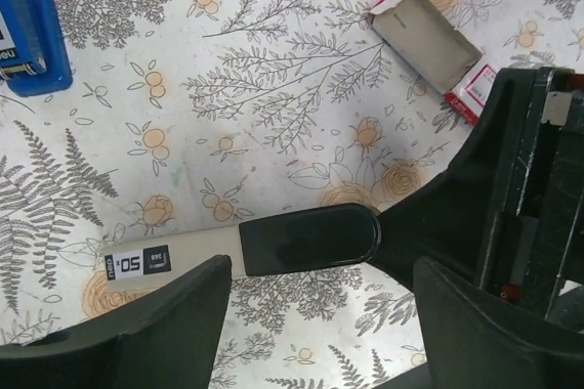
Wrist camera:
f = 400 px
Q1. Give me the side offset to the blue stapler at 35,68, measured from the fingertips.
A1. 15 centimeters to the left.

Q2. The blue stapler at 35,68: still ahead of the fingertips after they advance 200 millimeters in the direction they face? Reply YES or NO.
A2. NO.

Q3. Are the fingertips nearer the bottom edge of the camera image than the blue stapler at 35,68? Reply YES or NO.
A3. YES.

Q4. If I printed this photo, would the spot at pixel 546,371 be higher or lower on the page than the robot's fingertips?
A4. Lower.

